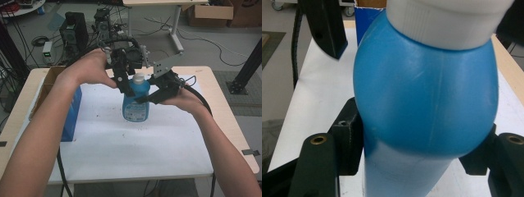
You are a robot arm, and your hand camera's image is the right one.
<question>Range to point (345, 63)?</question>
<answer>approx. 17.4 in</answer>
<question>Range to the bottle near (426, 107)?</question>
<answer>approx. 2.0 in</answer>
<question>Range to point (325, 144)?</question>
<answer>approx. 2.6 in</answer>
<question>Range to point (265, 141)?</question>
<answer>approx. 15.7 in</answer>
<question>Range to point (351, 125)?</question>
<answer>approx. 3.0 in</answer>
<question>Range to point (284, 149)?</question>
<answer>approx. 11.7 in</answer>
